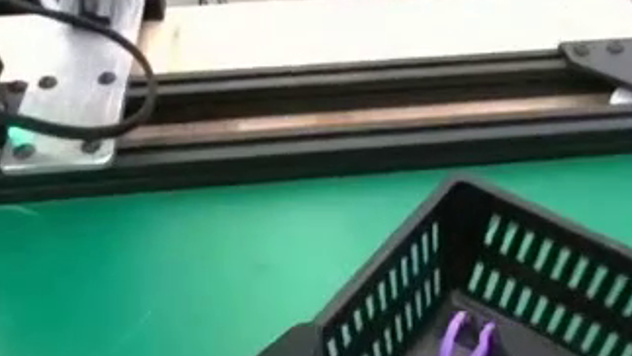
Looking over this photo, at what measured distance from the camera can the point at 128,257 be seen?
28.7cm

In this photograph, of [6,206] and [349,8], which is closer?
[6,206]

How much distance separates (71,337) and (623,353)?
219 mm

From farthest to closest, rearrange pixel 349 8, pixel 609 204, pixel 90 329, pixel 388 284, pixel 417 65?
pixel 349 8, pixel 417 65, pixel 609 204, pixel 90 329, pixel 388 284

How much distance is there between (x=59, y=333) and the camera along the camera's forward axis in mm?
258

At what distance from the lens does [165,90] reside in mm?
341

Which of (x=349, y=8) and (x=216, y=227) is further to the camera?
(x=349, y=8)

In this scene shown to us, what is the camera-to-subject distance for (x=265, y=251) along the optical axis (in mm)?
288

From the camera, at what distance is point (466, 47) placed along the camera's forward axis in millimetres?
389

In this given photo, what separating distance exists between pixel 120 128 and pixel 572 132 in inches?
8.76

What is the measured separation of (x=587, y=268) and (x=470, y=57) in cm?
17.1

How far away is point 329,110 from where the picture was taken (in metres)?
0.344

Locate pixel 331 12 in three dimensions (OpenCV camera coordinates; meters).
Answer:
(0.011, -0.107, 0.429)

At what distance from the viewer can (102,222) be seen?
11.94 inches

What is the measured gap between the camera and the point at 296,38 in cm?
40.0

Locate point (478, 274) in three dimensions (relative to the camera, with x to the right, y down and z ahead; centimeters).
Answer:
(6.6, 4.0, 25.4)

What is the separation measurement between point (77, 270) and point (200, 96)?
11.1 cm

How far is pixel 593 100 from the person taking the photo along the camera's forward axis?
34.7cm

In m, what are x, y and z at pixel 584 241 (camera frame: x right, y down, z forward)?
(0.097, 0.023, 0.225)

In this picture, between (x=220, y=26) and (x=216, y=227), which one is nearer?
(x=216, y=227)

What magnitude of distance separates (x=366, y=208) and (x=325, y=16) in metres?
0.166

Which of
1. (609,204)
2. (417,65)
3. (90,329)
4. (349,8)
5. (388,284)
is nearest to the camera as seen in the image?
(388,284)

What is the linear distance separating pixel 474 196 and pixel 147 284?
0.469ft
